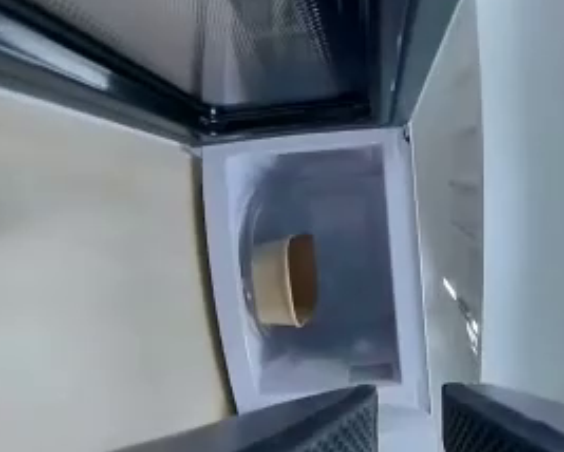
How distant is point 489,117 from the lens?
7.768ft

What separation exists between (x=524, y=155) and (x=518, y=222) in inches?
26.72

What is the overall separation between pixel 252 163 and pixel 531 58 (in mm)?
3171

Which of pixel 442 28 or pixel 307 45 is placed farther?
pixel 307 45

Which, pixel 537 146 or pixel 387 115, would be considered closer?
pixel 387 115

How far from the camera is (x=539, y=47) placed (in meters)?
2.07

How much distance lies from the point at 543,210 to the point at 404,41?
3.28 meters

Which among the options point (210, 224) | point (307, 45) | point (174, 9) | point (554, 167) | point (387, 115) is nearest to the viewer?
point (174, 9)

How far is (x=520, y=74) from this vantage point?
218.9 cm

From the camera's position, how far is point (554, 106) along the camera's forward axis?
6.980 feet

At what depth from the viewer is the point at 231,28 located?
0.576ft

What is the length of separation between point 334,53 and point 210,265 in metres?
0.27

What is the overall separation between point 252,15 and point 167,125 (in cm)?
15.0

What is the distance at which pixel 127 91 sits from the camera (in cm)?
22.0

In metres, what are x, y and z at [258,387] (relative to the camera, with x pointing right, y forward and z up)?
(-0.038, 0.384, -0.196)

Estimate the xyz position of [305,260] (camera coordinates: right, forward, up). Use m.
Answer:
(0.033, 0.475, -0.051)

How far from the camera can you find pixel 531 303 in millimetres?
2570

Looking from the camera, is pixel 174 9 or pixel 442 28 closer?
pixel 442 28

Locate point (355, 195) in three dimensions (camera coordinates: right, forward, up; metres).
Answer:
(0.130, 0.569, 0.056)

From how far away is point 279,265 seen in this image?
381 millimetres

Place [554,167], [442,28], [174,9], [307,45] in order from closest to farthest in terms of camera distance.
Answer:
[442,28], [174,9], [307,45], [554,167]

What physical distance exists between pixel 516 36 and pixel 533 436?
3400mm

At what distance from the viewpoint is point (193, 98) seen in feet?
0.90
